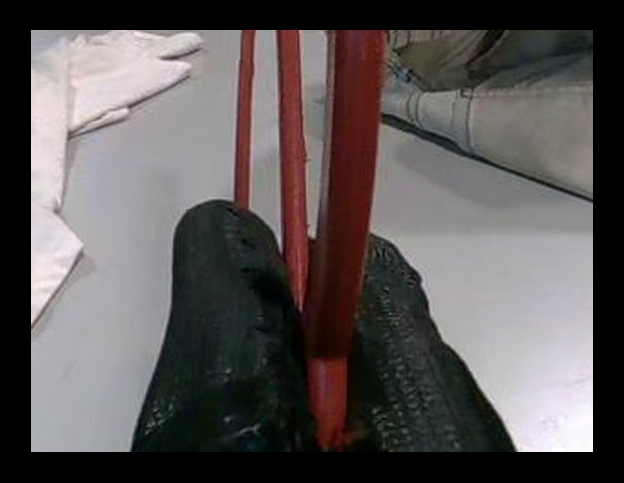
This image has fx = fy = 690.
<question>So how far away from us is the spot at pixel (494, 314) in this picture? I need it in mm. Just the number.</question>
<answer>335</answer>
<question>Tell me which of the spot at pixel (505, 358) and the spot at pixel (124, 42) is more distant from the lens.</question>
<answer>spot at pixel (124, 42)</answer>
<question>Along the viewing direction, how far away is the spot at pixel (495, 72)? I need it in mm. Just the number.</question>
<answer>506</answer>
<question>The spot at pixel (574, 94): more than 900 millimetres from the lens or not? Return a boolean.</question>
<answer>False</answer>
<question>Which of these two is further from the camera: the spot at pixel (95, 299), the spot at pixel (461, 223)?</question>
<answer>spot at pixel (461, 223)</answer>
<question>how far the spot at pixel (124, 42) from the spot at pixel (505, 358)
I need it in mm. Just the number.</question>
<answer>478</answer>
